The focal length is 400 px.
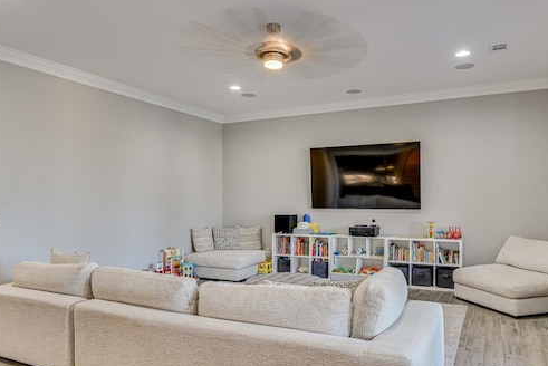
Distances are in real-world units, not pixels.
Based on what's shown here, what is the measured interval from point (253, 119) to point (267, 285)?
16.9 ft

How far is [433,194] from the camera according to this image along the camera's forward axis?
18.7ft

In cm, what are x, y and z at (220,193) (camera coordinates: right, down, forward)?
(-98, 19, 751)

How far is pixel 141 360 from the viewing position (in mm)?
2536

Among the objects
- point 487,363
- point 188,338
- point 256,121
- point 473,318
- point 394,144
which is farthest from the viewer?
point 256,121

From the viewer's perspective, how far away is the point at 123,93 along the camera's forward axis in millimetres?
5551

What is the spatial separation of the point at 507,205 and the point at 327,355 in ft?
14.5

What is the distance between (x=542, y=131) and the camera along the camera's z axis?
197 inches

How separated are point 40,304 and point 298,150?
15.0ft

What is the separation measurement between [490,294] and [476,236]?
1198 mm

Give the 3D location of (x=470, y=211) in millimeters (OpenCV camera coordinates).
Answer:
(2763, 400, 5440)

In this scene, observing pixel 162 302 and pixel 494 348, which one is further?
pixel 494 348

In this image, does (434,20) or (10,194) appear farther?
(10,194)

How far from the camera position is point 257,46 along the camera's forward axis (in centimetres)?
395

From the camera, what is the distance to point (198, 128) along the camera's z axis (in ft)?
22.9

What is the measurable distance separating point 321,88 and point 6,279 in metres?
4.25

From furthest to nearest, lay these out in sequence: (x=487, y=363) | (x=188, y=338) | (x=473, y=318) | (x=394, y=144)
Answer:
(x=394, y=144) > (x=473, y=318) > (x=487, y=363) > (x=188, y=338)

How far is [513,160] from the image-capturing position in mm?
5191

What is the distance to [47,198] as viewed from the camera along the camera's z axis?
4683mm

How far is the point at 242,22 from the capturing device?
3.47 metres

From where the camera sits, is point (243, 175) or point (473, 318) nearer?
point (473, 318)

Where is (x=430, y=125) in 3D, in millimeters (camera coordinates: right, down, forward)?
(2297, -845, 5722)

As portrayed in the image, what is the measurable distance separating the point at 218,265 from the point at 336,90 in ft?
10.2
